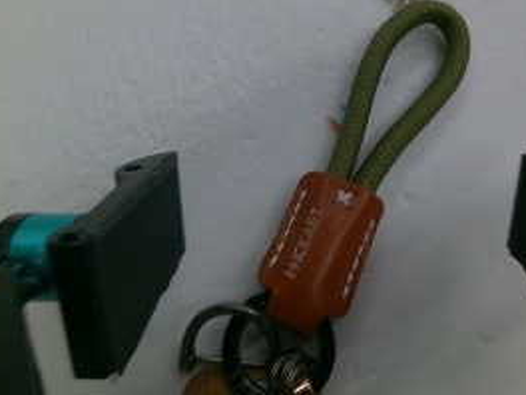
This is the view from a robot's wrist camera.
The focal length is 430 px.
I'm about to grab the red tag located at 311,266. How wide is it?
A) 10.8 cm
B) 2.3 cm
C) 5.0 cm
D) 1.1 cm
B
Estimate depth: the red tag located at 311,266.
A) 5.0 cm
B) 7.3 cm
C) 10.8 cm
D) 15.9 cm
C
